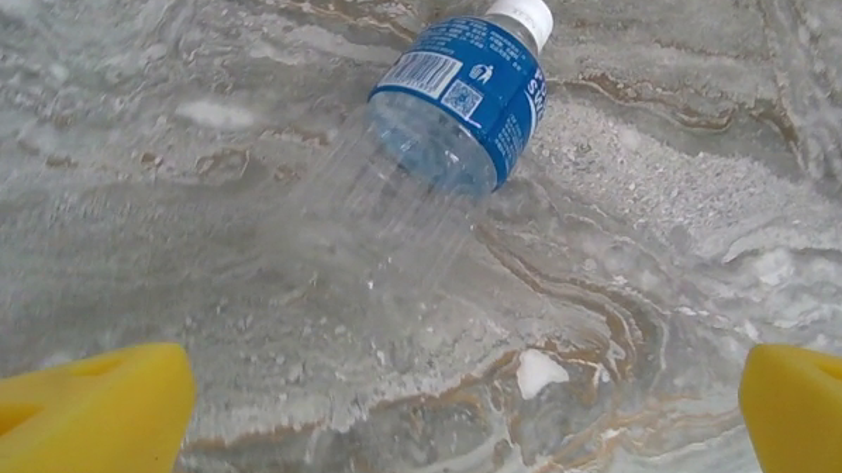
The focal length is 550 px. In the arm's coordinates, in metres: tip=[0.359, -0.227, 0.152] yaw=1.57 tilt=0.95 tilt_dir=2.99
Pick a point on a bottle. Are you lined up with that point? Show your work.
Bottle: pixel (383, 216)
Spot straight below the gripper: (398, 421)
Error right in the picture ≈ -0.010 m
Error up in the picture ≈ 0.082 m
Picture right, in the arm's axes = (cos(yaw), sin(yaw)) = (cos(1.57), sin(1.57)) = (0.001, 1.000)
Picture up, in the arm's axes = (-sin(yaw), cos(yaw)) = (-1.000, 0.001)
Move = error right × picture right + error up × picture up = -0.010 × (0.001, 1.000) + 0.082 × (-1.000, 0.001) = (-0.082, -0.010) m
New position = tip + move = (0.359, -0.227) + (-0.082, -0.010) = (0.277, -0.237) m
Distance to move = √((-0.082)² + (-0.010)²) = 0.083 m
Lined up (within 0.02 m)? 0.083 ≥ 0.02, so no
